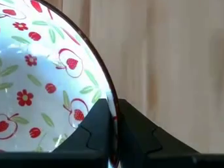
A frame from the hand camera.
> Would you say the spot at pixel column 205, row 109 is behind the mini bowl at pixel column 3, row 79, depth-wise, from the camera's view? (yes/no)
Yes
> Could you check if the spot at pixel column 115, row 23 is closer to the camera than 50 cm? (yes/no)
Yes
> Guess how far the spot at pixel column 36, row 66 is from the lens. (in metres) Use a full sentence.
From the lens, the spot at pixel column 36, row 66 is about 0.139 m away.
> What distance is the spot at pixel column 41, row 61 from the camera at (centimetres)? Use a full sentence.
Seen from the camera, the spot at pixel column 41, row 61 lies at a depth of 13.6 cm.
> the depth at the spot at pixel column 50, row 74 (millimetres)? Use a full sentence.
The spot at pixel column 50, row 74 sits 138 mm from the camera.
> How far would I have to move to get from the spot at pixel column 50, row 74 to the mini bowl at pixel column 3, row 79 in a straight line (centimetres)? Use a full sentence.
A string stretched from the spot at pixel column 50, row 74 to the mini bowl at pixel column 3, row 79 would measure 3.6 cm.
